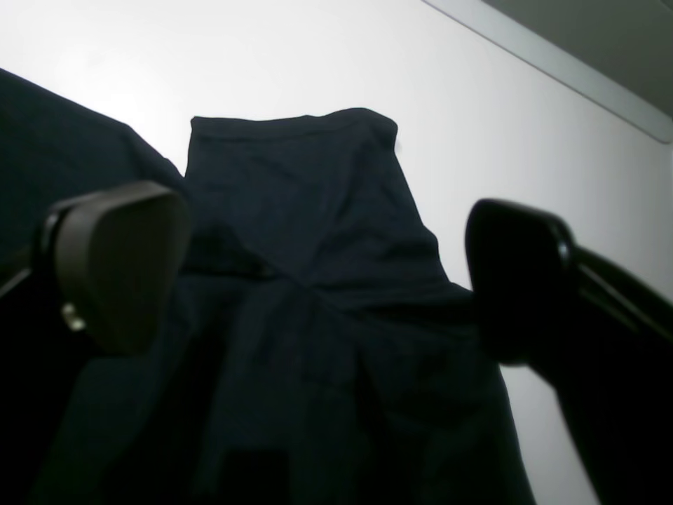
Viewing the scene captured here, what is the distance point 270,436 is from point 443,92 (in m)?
0.36

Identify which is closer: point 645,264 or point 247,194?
point 247,194

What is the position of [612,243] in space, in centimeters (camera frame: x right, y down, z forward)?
(28.5, -0.9, 41.4)

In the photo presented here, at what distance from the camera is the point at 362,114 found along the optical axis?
346 millimetres

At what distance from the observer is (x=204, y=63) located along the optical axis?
0.32 metres

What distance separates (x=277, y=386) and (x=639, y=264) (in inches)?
15.62

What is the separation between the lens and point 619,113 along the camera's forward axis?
0.50m

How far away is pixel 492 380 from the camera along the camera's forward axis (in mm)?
309

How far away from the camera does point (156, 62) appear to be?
308mm

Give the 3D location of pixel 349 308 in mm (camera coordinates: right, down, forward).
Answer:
(9, 42, 291)

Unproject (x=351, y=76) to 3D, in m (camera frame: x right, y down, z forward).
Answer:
(0.014, -0.171, 0.373)

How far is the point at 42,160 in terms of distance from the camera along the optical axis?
25.2 cm

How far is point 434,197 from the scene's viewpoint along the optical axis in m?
0.36

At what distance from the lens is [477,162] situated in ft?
1.28

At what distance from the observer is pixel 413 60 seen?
0.41 m

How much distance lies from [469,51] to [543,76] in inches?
4.06

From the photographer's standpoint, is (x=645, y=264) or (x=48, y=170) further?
(x=645, y=264)

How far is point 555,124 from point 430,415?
14.12 inches

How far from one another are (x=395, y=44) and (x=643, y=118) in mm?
354

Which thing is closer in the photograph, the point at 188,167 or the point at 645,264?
the point at 188,167

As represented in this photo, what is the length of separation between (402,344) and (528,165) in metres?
0.25
